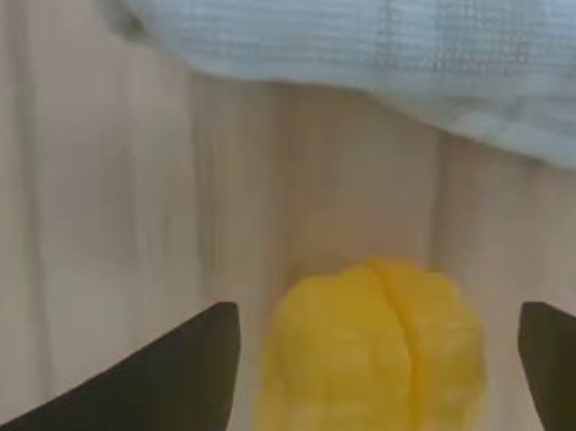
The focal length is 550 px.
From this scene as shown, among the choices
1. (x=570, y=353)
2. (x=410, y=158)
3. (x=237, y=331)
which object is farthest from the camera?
(x=410, y=158)

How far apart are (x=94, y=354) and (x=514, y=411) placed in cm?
11.5

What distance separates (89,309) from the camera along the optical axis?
0.449 feet

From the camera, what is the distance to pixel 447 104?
0.108 metres

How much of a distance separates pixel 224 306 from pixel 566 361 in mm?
61

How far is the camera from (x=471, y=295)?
0.454ft

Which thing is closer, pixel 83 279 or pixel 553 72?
pixel 553 72

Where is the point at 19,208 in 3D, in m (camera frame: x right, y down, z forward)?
(-0.061, -0.001, 0.130)

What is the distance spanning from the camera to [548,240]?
0.135 metres

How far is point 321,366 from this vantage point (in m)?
0.098

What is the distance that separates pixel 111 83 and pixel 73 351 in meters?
0.067

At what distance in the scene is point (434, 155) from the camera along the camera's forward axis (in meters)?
0.128

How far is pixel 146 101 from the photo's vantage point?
12.4cm

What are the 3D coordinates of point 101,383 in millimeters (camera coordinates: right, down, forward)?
(-24, 22, 72)

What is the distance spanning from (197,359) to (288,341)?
0.086 feet

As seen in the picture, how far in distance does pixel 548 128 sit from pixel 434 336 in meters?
0.052

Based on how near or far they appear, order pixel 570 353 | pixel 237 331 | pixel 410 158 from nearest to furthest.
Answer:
pixel 570 353 → pixel 237 331 → pixel 410 158

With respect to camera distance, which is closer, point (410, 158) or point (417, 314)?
point (417, 314)

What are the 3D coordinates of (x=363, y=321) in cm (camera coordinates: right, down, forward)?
(1.4, 2.0, 10.0)

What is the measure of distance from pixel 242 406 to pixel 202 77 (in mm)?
85

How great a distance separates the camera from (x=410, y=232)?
133 mm

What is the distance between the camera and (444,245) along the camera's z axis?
5.29 inches

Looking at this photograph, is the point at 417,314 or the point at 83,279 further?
the point at 83,279
